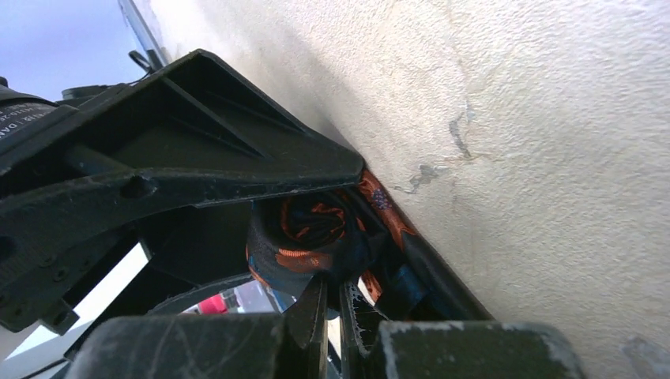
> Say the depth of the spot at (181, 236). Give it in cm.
Depth: 17.0 centimetres.
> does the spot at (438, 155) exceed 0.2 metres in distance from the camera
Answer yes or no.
No.
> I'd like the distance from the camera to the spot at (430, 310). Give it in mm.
Estimated at 128 millimetres.
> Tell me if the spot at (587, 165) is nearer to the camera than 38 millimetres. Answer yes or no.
No.
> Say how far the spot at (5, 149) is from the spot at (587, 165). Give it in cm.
Just about 14.1 centimetres.
